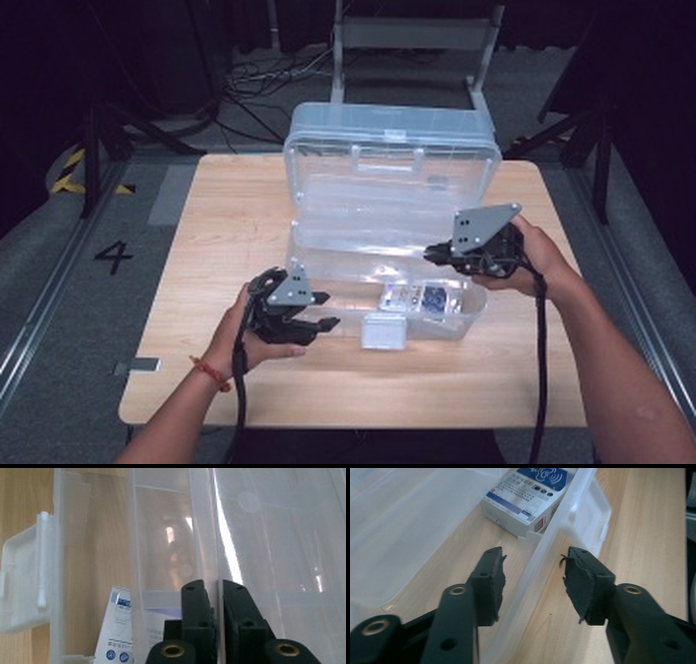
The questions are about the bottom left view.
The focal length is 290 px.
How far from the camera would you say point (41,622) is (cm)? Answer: 18 centimeters.
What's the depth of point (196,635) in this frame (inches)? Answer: 3 inches.
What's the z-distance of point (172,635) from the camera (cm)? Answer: 9 centimeters.
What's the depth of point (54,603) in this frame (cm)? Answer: 17 centimeters.
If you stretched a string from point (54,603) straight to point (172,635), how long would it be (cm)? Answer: 10 centimeters.
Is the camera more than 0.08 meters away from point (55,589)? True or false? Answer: True.
